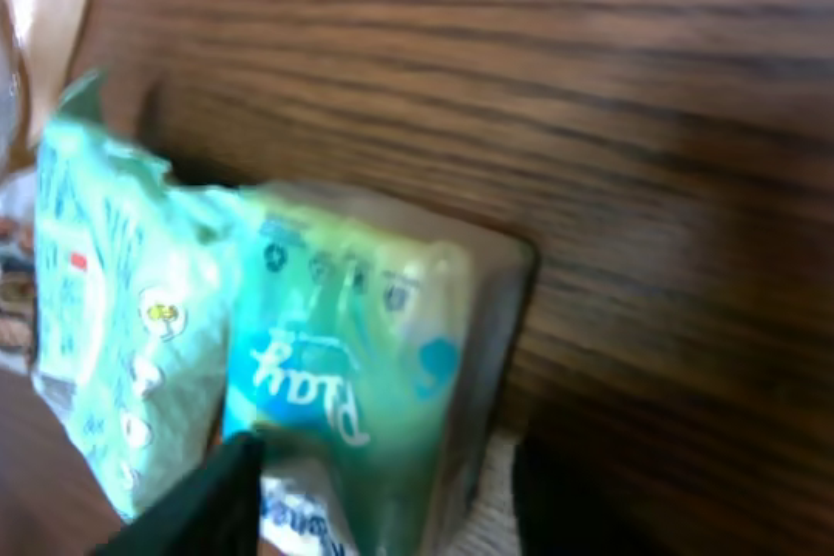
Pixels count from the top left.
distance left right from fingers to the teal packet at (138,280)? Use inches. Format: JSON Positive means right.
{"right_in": -2.3}
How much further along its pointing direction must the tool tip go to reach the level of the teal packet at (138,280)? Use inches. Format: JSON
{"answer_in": 1.0}
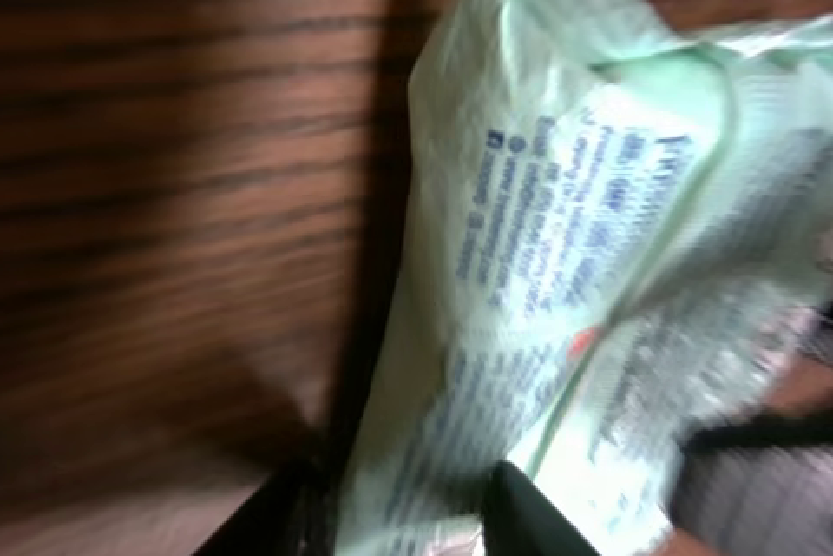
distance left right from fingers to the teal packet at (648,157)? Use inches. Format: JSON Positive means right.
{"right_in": 1.0}
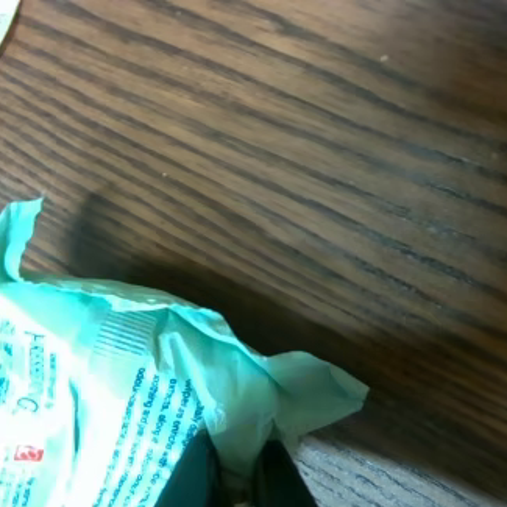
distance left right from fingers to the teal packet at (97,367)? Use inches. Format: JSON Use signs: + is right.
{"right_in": -1.1}
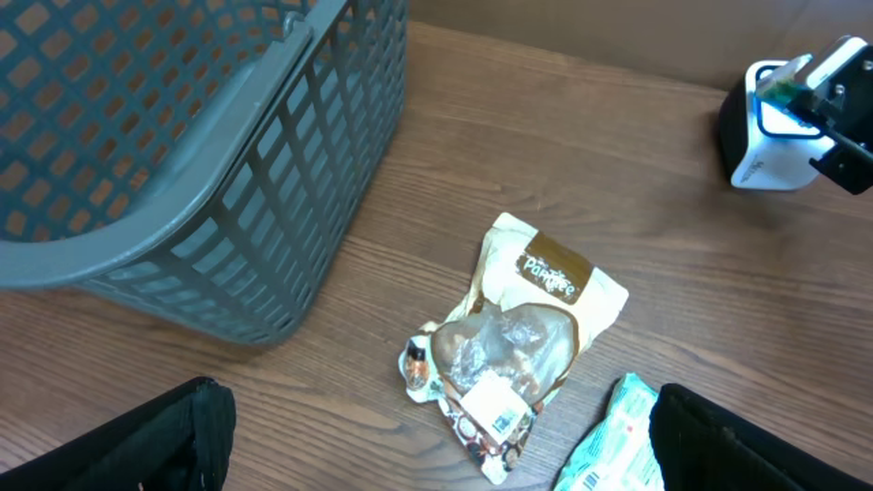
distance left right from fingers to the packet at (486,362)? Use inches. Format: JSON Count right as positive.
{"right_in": 1.7}
